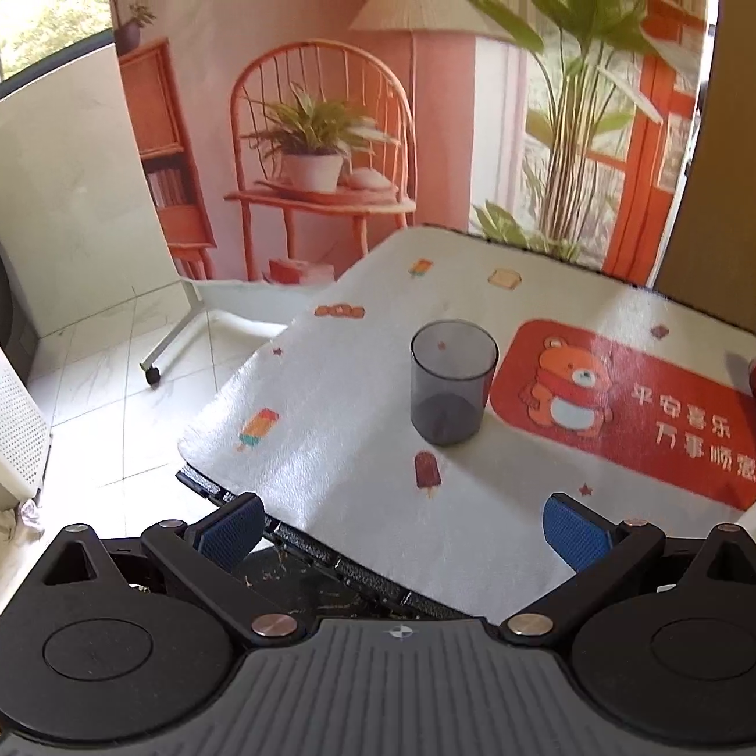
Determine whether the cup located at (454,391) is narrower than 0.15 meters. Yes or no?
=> Yes.
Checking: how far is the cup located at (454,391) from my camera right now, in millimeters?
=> 333 millimeters.
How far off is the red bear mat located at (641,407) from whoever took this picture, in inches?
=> 16 inches.
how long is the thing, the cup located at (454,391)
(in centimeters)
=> 11 centimeters.
